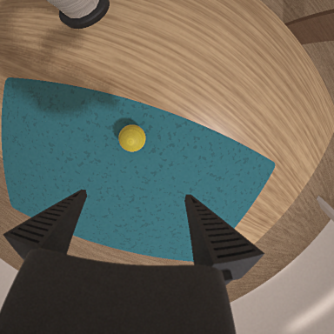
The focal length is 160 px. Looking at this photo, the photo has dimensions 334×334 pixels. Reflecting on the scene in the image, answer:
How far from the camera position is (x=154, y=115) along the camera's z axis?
0.816 feet

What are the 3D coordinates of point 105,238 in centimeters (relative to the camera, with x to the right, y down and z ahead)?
(-15.7, 19.1, 36.2)

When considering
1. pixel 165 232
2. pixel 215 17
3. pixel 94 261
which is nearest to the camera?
pixel 94 261

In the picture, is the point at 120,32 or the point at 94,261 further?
the point at 120,32

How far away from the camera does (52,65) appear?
18.3cm

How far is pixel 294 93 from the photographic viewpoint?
0.249 m

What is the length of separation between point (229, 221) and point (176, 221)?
0.476ft

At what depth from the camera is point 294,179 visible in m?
0.347

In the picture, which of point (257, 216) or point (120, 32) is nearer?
point (120, 32)

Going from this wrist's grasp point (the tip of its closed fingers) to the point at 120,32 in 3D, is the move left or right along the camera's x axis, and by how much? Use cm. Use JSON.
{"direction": "left", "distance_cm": 4.2}

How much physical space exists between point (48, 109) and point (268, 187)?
0.517 meters

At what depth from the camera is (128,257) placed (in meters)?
1.582

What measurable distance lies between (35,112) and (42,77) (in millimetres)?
70

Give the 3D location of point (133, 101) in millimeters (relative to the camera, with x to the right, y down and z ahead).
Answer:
(-52, -107, 235)

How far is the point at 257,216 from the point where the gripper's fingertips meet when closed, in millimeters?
412

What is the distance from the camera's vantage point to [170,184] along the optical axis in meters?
0.307

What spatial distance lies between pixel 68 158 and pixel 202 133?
0.842 feet

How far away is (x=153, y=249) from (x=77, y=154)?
1.037 feet

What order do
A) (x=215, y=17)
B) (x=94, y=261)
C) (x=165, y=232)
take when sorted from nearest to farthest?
(x=94, y=261)
(x=215, y=17)
(x=165, y=232)

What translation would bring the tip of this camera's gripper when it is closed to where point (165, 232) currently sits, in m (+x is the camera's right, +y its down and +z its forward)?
(0.024, 0.136, 0.248)

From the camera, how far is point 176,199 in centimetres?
32.4

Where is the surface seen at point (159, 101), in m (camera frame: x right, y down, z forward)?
(-0.010, -0.107, 0.240)

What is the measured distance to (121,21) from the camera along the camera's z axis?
172 millimetres

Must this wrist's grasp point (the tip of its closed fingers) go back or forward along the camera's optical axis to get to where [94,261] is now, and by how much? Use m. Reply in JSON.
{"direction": "back", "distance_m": 0.078}

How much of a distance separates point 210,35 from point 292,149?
314 millimetres

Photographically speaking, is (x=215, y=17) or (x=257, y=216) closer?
(x=215, y=17)

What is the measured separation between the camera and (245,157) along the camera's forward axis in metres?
0.300
